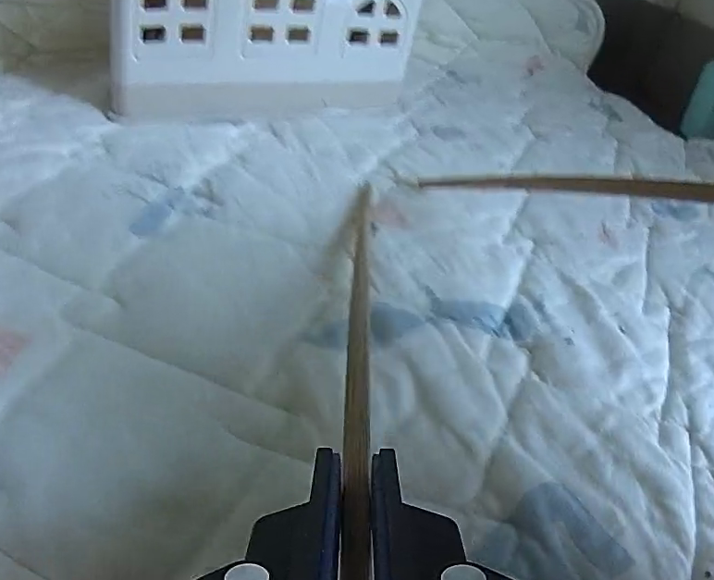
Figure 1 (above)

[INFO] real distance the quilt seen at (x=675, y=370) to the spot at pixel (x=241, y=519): 7.2 in.
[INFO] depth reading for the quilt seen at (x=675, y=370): 8.3 in.
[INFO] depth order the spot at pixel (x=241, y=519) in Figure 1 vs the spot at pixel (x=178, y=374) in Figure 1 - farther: The spot at pixel (x=178, y=374) in Figure 1.
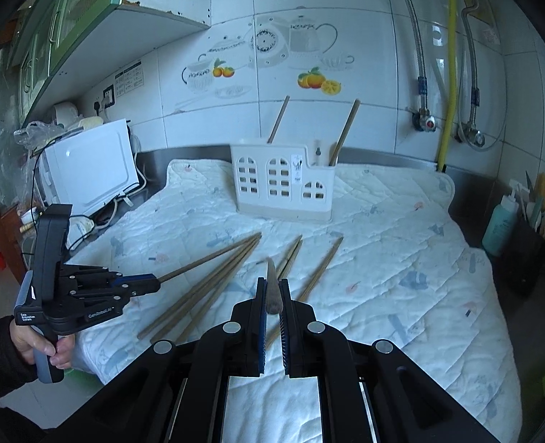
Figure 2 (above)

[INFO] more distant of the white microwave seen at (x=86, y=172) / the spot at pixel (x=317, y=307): The white microwave seen at (x=86, y=172).
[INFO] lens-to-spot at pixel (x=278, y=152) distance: 14.2 in.
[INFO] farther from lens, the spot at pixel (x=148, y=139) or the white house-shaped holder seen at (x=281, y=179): The spot at pixel (x=148, y=139).
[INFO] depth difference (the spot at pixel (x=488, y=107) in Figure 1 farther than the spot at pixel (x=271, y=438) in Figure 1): 10.1 in.
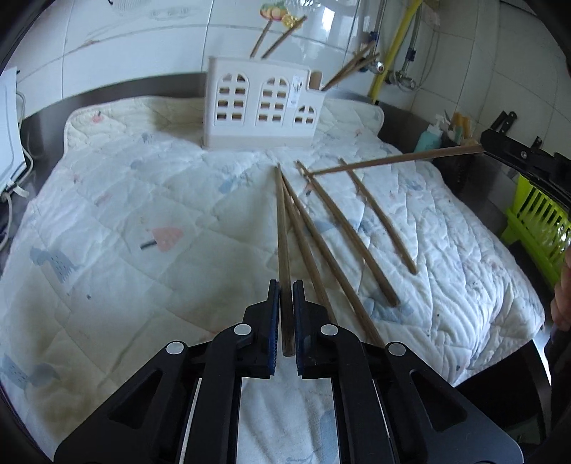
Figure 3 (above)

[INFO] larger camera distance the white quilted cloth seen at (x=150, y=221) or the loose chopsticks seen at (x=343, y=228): The loose chopsticks.
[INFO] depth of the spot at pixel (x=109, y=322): 3.9 in.
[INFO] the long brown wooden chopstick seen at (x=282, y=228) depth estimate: 7.0 in.
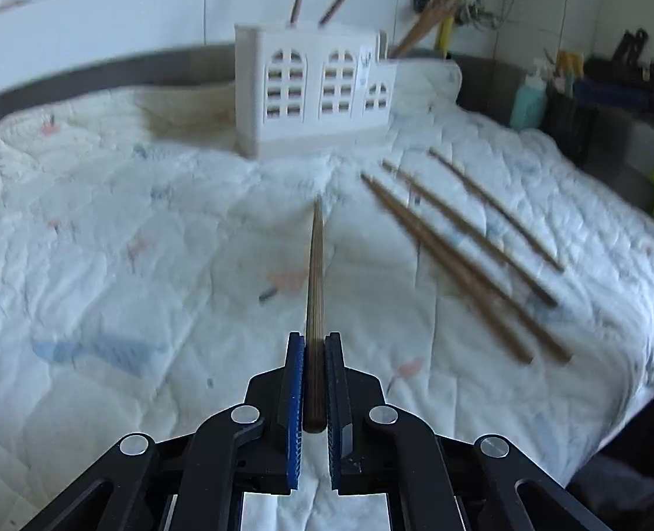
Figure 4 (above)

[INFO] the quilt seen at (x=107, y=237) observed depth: 9.6 in.
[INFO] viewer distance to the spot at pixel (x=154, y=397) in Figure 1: 6.4 in.
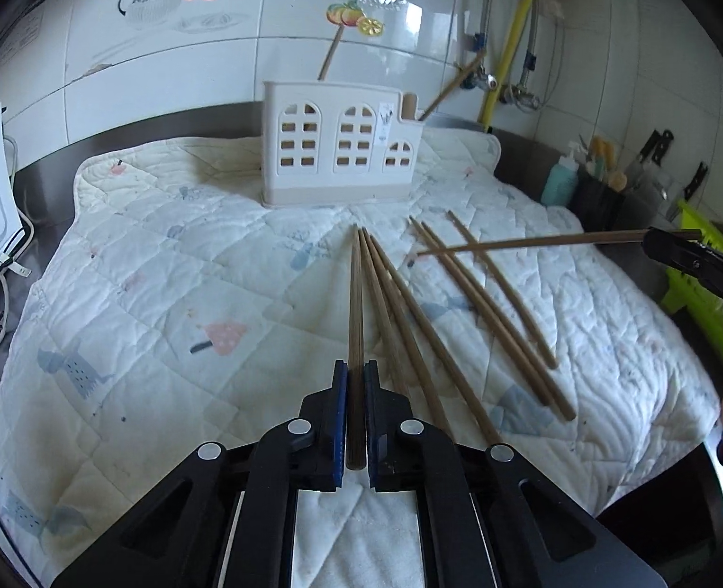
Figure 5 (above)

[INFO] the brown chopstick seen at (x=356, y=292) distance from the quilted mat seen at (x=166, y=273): 6.2 in.
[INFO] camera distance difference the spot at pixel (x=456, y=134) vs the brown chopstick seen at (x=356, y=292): 10.6 in.
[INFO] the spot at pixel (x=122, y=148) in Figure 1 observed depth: 10.8 in.
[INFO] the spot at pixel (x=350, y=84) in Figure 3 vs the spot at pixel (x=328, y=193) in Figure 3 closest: The spot at pixel (x=328, y=193) in Figure 3.
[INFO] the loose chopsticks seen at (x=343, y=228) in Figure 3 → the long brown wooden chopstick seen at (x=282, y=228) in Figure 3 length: 2.8 in.
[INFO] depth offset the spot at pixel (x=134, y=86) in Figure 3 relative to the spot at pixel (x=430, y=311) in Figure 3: 4.7 in.
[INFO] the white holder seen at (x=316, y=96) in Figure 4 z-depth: 13.7 in.
